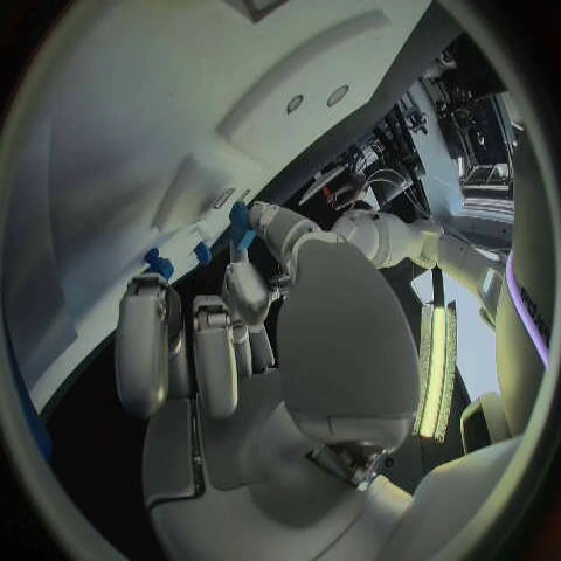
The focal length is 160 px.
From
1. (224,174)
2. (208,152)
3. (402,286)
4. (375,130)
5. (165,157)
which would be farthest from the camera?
(402,286)

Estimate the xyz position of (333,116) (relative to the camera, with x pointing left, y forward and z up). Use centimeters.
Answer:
(-6.2, 12.8, 14.4)

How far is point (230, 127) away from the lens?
6.5 cm

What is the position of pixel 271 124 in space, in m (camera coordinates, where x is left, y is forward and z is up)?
(0.003, 0.081, 0.079)

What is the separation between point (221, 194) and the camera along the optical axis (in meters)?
0.121

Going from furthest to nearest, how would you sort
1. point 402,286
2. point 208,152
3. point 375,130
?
1. point 402,286
2. point 375,130
3. point 208,152

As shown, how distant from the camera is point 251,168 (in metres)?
0.130

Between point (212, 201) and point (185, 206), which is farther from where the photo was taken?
point (212, 201)

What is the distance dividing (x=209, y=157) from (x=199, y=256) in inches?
6.15

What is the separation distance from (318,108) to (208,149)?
0.090m

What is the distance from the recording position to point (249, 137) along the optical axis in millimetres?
78

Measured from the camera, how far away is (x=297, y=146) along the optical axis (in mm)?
151

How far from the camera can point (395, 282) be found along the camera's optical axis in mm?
2059

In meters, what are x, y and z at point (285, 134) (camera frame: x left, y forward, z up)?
(-0.007, 0.106, 0.095)

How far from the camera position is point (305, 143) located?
6.26 inches

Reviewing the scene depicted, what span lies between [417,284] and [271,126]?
98.90 inches

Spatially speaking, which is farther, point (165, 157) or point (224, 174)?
point (224, 174)

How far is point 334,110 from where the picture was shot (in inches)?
4.55

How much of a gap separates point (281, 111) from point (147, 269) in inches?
6.16

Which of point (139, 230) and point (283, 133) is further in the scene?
point (283, 133)

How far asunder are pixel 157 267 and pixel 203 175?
7.6cm

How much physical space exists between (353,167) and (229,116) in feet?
4.915

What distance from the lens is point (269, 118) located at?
0.074 m
